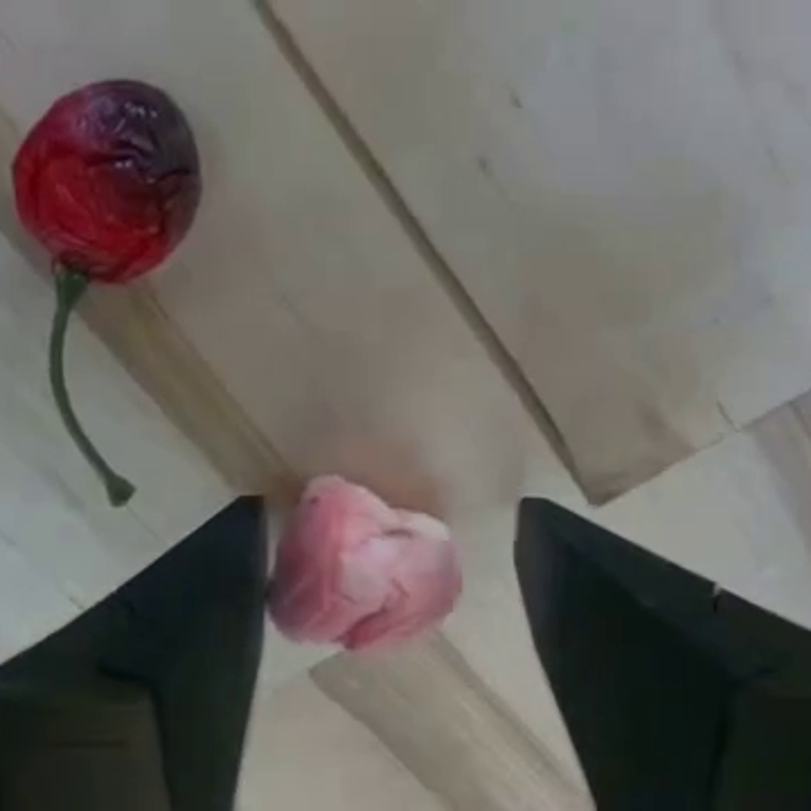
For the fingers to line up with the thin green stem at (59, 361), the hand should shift 5 cm to the left.
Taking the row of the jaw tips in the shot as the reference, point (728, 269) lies above it.
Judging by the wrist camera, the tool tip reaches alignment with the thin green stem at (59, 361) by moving up.
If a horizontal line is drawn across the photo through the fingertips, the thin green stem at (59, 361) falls above it.
